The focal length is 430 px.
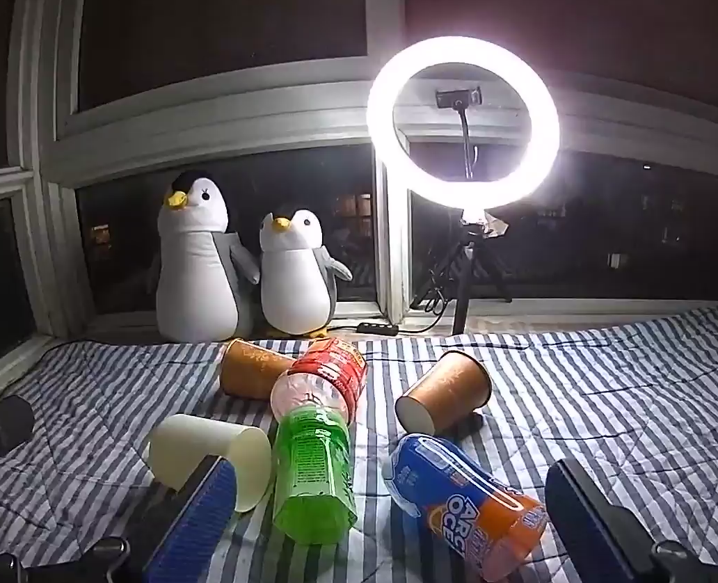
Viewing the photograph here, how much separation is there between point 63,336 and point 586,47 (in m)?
1.207

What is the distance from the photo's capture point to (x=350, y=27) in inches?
24.92

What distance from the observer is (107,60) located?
662 mm

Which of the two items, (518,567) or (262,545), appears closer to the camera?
(518,567)

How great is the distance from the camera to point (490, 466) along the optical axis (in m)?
0.367

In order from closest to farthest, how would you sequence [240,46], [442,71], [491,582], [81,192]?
[491,582] → [442,71] → [240,46] → [81,192]

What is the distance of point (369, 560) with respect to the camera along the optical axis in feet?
0.898

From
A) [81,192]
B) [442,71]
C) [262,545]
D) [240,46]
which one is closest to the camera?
[262,545]

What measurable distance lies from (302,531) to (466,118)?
1.965 ft

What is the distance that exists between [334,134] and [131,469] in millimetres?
570

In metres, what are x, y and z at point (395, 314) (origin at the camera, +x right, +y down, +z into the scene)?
(0.065, 0.040, 0.761)

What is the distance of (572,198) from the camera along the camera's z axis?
28.53 inches

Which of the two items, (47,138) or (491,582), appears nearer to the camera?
(491,582)

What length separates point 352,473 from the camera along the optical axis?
0.373 m

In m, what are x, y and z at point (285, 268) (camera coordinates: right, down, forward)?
(-0.116, -0.038, 0.677)

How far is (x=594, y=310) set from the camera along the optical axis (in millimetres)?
745

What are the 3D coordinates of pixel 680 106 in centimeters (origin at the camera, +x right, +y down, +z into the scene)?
(61.7, -39.3, 61.4)

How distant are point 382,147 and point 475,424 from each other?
0.403 metres

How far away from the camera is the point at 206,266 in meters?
0.664

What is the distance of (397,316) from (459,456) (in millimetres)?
468

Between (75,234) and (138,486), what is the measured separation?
675 millimetres

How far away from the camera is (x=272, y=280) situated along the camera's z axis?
68.8cm

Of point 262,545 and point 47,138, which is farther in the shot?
point 47,138
